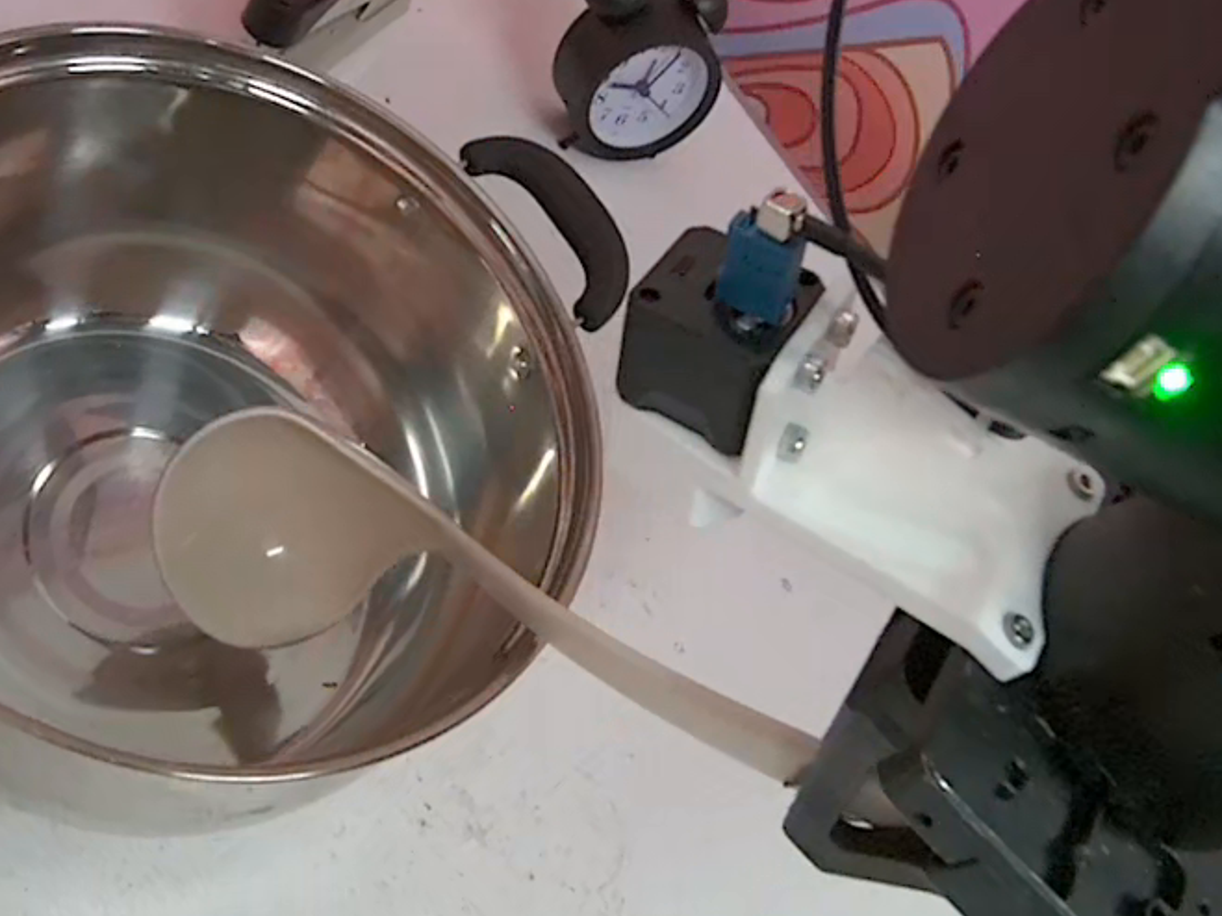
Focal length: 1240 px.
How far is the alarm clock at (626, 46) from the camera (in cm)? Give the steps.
True size ≈ 8.4 cm
Edges: (561, 41), (716, 55)
Apparent size = √((716 − 561)² + (55 − 41)²) = 156 px
Distance = focal length × true size / apparent size = 1240 × 8.4 / 156 = 66.8 cm
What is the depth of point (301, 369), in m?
0.516
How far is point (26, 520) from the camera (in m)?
0.451
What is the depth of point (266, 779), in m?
0.312
